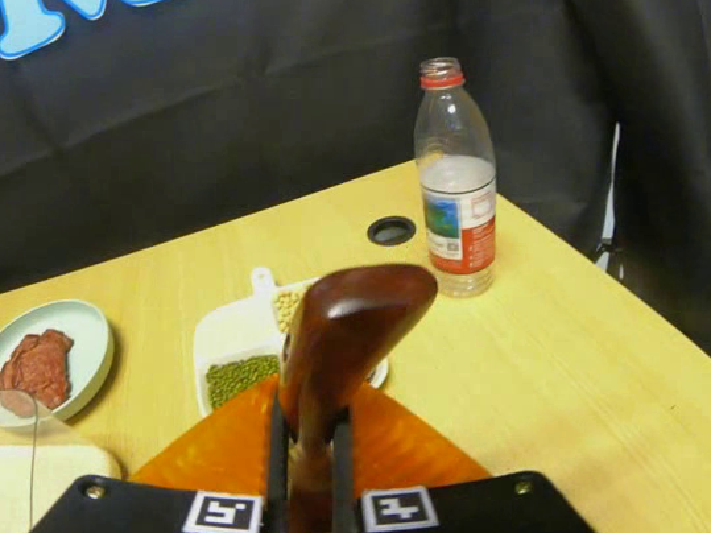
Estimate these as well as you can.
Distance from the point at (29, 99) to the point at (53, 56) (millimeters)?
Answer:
Close to 92 mm.
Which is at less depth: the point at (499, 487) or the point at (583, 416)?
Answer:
That's the point at (499, 487).
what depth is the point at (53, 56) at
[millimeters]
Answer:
Its depth is about 451 mm.
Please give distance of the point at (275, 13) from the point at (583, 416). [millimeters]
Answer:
Close to 686 mm.
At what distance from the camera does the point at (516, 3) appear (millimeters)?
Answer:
518 mm.
